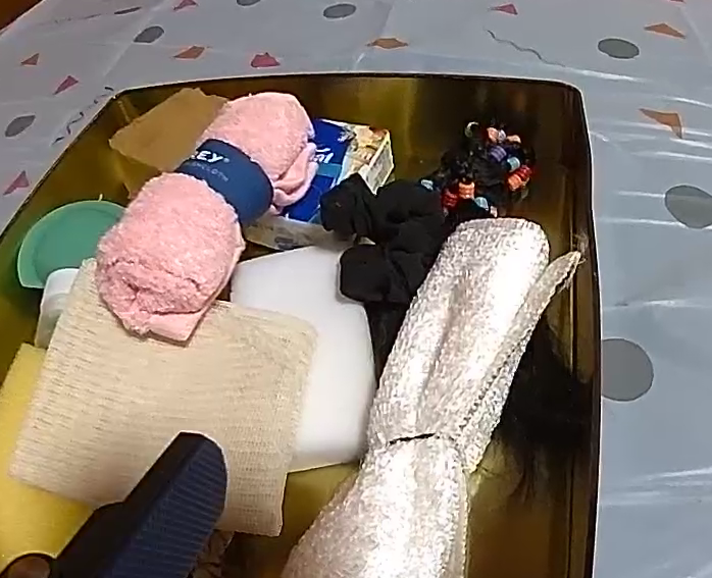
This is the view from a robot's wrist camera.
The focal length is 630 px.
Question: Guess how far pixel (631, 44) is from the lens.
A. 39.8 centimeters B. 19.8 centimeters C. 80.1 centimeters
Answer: A

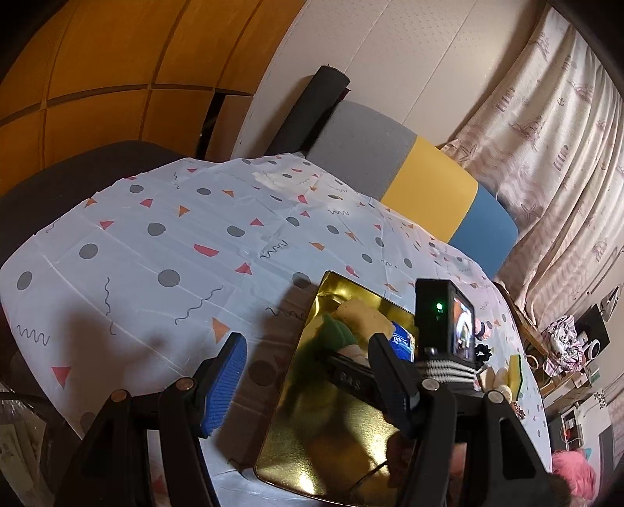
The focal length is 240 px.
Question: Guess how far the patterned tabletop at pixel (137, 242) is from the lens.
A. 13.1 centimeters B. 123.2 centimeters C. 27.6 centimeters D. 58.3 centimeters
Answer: C

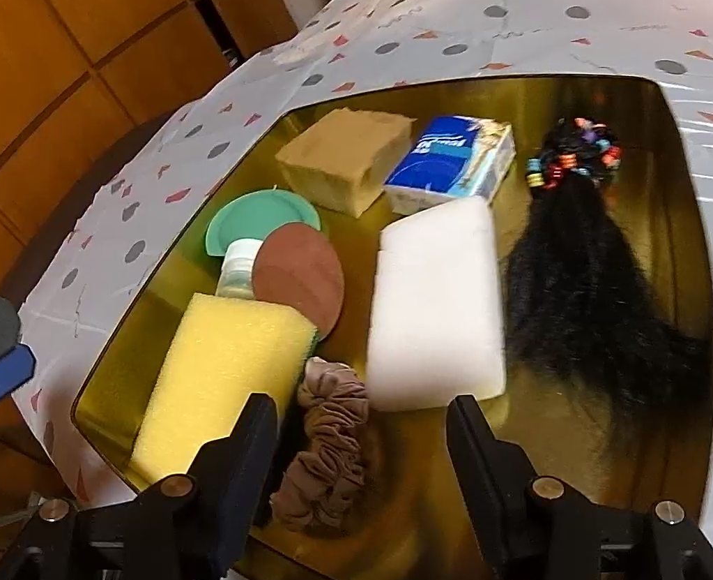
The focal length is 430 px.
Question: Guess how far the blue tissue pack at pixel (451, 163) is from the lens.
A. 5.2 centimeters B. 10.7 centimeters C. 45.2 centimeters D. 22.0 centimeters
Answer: D

